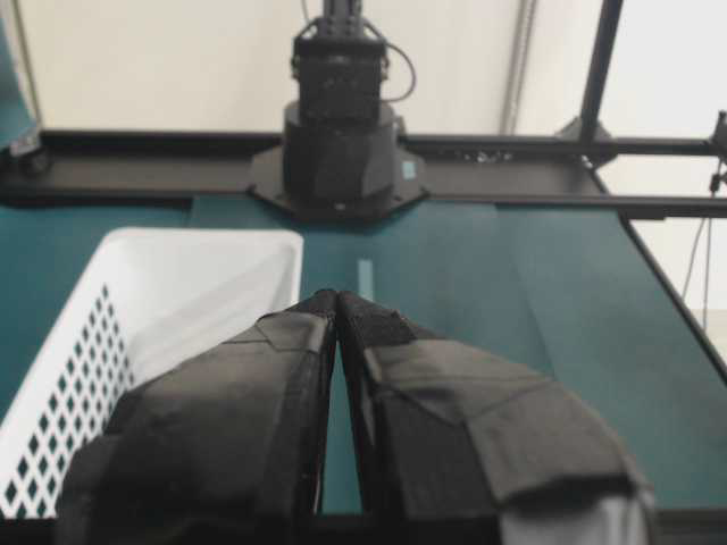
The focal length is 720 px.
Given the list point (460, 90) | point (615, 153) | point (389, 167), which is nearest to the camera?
point (389, 167)

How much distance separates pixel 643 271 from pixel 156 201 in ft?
1.663

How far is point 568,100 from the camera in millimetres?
1417

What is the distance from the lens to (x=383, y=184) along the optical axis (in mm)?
769

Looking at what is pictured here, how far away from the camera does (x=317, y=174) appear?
738 mm

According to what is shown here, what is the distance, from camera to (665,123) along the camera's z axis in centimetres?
144.7

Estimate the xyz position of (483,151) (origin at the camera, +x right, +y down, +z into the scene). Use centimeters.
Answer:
(16.5, -14.4, 89.6)

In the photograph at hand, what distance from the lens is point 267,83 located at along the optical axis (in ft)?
4.685

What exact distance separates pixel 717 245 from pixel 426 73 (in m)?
0.796

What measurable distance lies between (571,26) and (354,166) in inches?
31.96

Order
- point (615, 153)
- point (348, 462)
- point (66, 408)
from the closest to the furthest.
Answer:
point (66, 408), point (348, 462), point (615, 153)

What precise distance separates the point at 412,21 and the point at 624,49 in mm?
409

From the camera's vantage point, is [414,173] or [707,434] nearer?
[707,434]

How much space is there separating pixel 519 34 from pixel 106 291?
43.18 inches

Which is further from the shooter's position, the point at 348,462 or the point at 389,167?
the point at 389,167

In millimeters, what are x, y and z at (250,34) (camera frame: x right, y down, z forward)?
(-190, -443, 1371)

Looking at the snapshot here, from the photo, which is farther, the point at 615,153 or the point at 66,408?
the point at 615,153

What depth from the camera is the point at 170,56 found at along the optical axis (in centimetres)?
140.1

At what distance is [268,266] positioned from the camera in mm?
509

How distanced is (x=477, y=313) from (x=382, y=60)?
26.6 cm

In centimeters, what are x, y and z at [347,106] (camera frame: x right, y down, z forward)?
(-0.3, -16.2, 72.3)

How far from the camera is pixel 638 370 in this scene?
22.26 inches

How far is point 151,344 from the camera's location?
53.8cm
